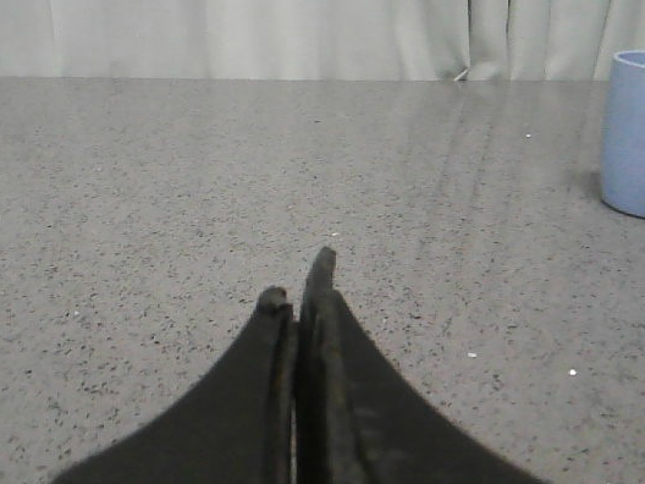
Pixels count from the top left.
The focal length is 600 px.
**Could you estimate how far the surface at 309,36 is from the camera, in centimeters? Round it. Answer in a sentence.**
Along the camera's viewing axis, the surface at 309,36 is 75cm out.

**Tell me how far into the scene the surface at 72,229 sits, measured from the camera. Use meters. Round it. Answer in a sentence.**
From the viewpoint of this photo, the surface at 72,229 is 0.38m away.

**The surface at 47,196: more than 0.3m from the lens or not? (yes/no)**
Yes.

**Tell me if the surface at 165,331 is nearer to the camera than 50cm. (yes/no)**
Yes.

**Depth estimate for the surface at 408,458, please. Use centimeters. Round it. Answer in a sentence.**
The surface at 408,458 appears at a camera distance of 6cm.

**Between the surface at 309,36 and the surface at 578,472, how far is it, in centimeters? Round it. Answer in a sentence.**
In the real scene, the surface at 578,472 and the surface at 309,36 are separated by 63cm, point to point.

